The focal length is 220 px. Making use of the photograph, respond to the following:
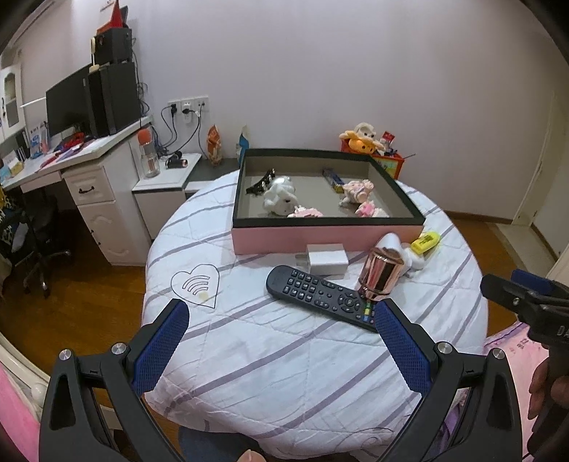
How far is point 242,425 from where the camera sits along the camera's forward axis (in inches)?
5.58

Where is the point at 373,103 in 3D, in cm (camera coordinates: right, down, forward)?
(52.1, -74.8, 108.4)

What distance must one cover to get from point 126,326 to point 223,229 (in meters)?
0.96

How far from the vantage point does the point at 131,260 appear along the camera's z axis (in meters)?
1.06

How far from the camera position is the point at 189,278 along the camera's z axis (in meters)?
0.25

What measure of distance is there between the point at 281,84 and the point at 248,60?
0.729ft

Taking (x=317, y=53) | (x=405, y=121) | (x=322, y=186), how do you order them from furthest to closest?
(x=405, y=121)
(x=317, y=53)
(x=322, y=186)

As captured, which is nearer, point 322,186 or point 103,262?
point 322,186

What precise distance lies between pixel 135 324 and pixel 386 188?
1.16 meters

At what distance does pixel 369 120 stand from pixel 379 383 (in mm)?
1343

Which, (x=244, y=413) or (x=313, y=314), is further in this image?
(x=313, y=314)

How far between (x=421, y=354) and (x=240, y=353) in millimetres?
177

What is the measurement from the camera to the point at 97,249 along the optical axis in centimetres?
116.2

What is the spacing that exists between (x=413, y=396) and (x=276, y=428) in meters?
0.14

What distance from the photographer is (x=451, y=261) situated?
0.980ft

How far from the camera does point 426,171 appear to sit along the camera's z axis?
4.531 ft

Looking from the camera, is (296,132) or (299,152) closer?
(299,152)

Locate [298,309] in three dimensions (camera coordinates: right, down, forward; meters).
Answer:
(0.016, 0.087, 0.236)

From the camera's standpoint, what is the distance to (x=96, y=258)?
3.608 ft

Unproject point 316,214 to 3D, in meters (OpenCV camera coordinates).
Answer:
(0.047, -0.024, 0.321)

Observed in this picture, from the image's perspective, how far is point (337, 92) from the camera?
3.433 feet

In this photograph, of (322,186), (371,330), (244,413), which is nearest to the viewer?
(244,413)

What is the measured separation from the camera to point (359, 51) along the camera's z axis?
0.88 metres
